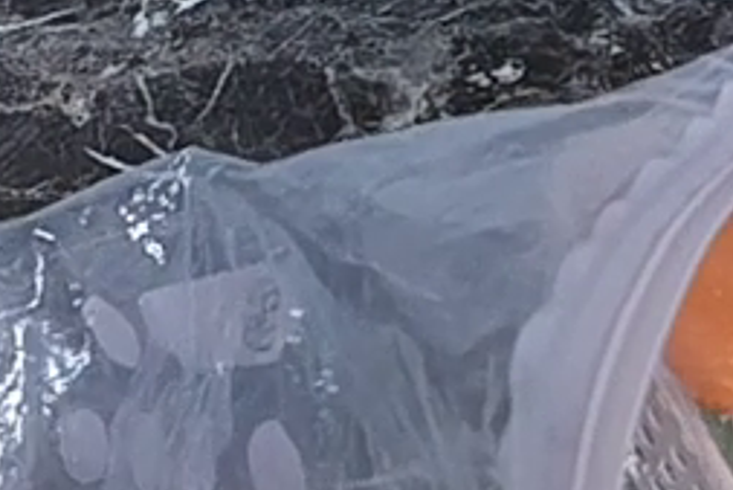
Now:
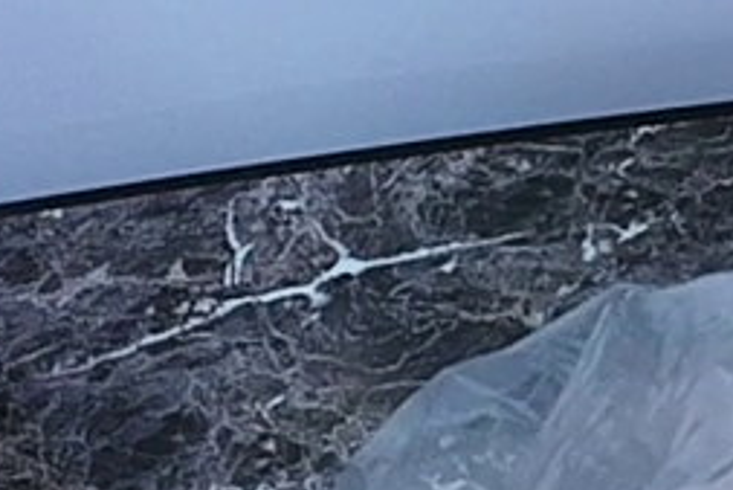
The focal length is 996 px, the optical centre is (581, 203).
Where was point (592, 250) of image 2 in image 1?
[145, 24]
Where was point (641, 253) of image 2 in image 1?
[200, 24]
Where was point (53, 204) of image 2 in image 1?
out of view
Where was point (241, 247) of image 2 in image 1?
out of view
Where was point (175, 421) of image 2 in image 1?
out of view
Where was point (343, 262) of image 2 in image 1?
out of view
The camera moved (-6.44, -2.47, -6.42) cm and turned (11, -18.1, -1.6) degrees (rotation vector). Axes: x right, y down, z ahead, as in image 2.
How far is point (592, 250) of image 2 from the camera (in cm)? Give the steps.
Match in image 1: (145, 24)
Lens distortion: too large to triangulate
Depth by eye ≈ 55.0 cm
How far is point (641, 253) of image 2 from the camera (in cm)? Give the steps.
Match in image 1: (200, 24)
Lens distortion: too large to triangulate
Depth by eye ≈ 54.9 cm
